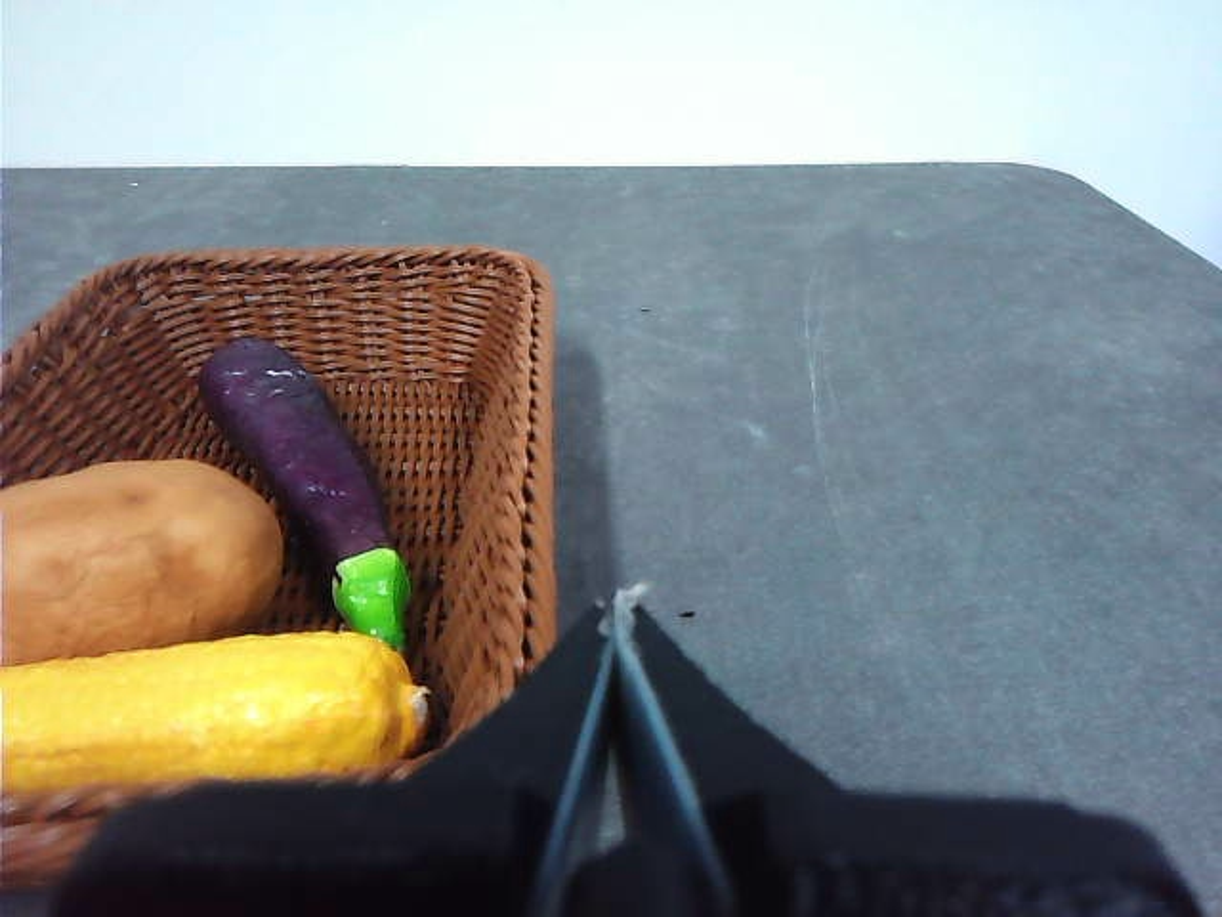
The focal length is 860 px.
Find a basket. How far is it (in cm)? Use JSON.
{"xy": [510, 461], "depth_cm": 25.5}
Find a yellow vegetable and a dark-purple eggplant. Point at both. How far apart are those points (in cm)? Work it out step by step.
Yellow vegetable: at (189, 711), depth ~ 19.7 cm
Dark-purple eggplant: at (308, 469), depth ~ 28.1 cm
Offset in the image plane ~ 5.4 cm
Depth offset = 28.1 - 19.7 = 8.4 cm
Total distance = sqrt(offset in the image plane**2 + depth offset**2) = sqrt(5.4**2 + 8.4**2) = 10.0 cm
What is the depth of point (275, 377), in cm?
31.3
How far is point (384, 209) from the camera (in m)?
0.62
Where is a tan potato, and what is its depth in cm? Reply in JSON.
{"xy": [123, 558], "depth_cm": 22.0}
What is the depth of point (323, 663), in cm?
20.8
